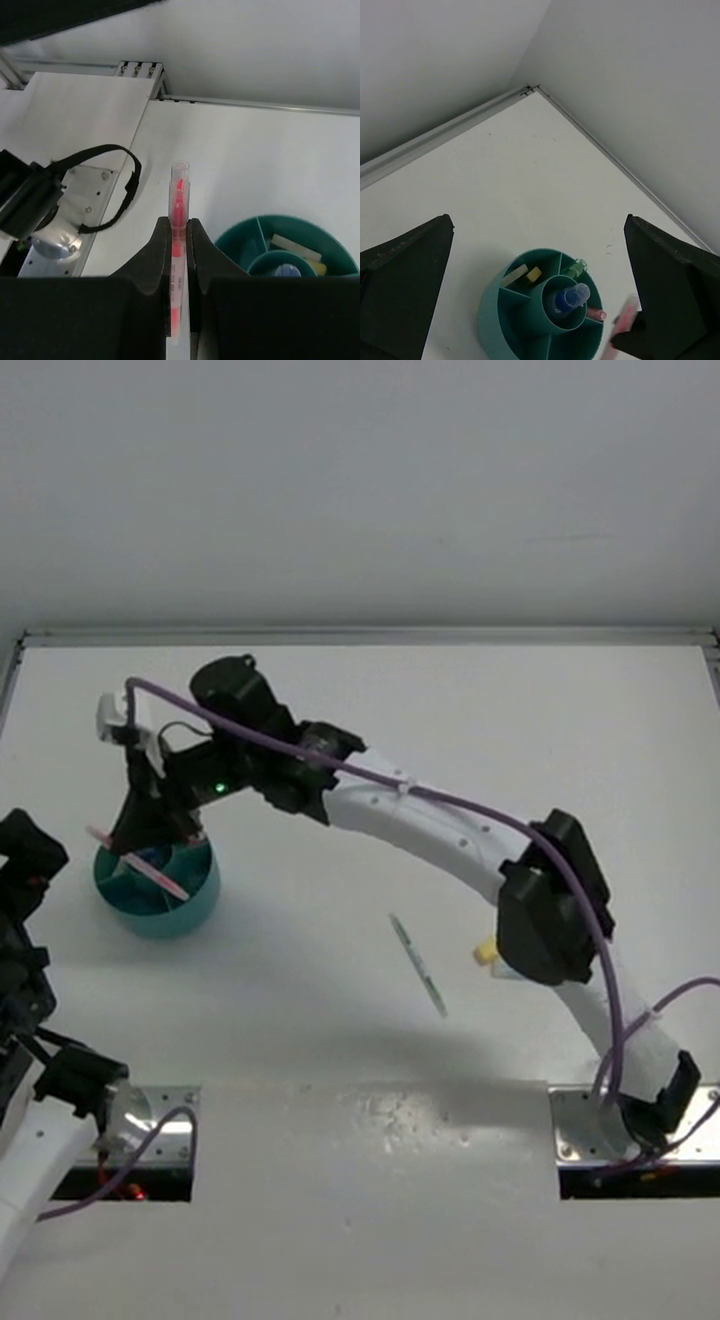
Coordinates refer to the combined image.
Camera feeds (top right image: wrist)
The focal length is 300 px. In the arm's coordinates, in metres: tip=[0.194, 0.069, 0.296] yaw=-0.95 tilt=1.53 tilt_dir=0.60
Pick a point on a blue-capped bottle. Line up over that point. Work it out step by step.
Blue-capped bottle: pixel (572, 297)
Going straight down, the gripper lands at: (415, 336)
Error right in the image ≈ 0.126 m
Error up in the image ≈ 0.025 m
Image right, in the arm's axes = (cos(yaw), sin(yaw)) = (cos(-0.95), sin(-0.95)) = (0.582, -0.813)
Image up, in the arm's axes = (-sin(yaw), cos(yaw)) = (0.813, 0.582)
Move = error right * image right + error up * image up = 0.126 * (0.582, -0.813) + 0.025 * (0.813, 0.582) = (0.094, -0.088) m
Target = tip + move = (0.194, 0.069) + (0.094, -0.088) = (0.288, -0.019) m
Distance to move = sqrt(0.094^2 + (-0.088)^2) = 0.129 m
Lined up before the move (within 0.02 m)? 0.129 >= 0.02, so no
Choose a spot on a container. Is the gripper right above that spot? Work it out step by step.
Container: pixel (494, 309)
Going straight down, the gripper lands at: (415, 336)
Error right in the image ≈ 0.063 m
Error up in the image ≈ 0.020 m
Image right, in the arm's axes = (cos(yaw), sin(yaw)) = (cos(-0.95), sin(-0.95)) = (0.582, -0.813)
Image up, in the arm's axes = (-sin(yaw), cos(yaw)) = (0.813, 0.582)
Move = error right * image right + error up * image up = 0.063 * (0.582, -0.813) + 0.020 * (0.813, 0.582) = (0.053, -0.040) m
Target = tip + move = (0.194, 0.069) + (0.053, -0.040) = (0.247, 0.029) m
Distance to move = sqrt(0.053^2 + (-0.040)^2) = 0.066 m
Lined up (within 0.02 m)? 0.066 >= 0.02, so no
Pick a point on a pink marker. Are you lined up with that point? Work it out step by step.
Pink marker: pixel (596, 314)
Going straight down, the gripper lands at: (415, 336)
Error right in the image ≈ 0.193 m
Error up in the image ≈ 0.027 m
Image right, in the arm's axes = (cos(yaw), sin(yaw)) = (cos(-0.95), sin(-0.95)) = (0.582, -0.813)
Image up, in the arm's axes = (-sin(yaw), cos(yaw)) = (0.813, 0.582)
Move = error right * image right + error up * image up = 0.193 * (0.582, -0.813) + 0.027 * (0.813, 0.582) = (0.134, -0.141) m
Target = tip + move = (0.194, 0.069) + (0.134, -0.141) = (0.328, -0.072) m
Distance to move = sqrt(0.134^2 + (-0.141)^2) = 0.195 m
Lined up (within 0.02 m)? 0.195 >= 0.02, so no
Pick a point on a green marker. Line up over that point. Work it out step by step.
Green marker: pixel (575, 267)
Going straight down, the gripper lands at: (415, 336)
Error right in the image ≈ 0.167 m
Error up in the image ≈ 0.085 m
Image right, in the arm's axes = (cos(yaw), sin(yaw)) = (cos(-0.95), sin(-0.95)) = (0.582, -0.813)
Image up, in the arm's axes = (-sin(yaw), cos(yaw)) = (0.813, 0.582)
Move = error right * image right + error up * image up = 0.167 * (0.582, -0.813) + 0.085 * (0.813, 0.582) = (0.166, -0.086) m
Target = tip + move = (0.194, 0.069) + (0.166, -0.086) = (0.360, -0.017) m
Distance to move = sqrt(0.166^2 + (-0.086)^2) = 0.187 m
Lined up before the move (within 0.02 m)? 0.187 >= 0.02, so no
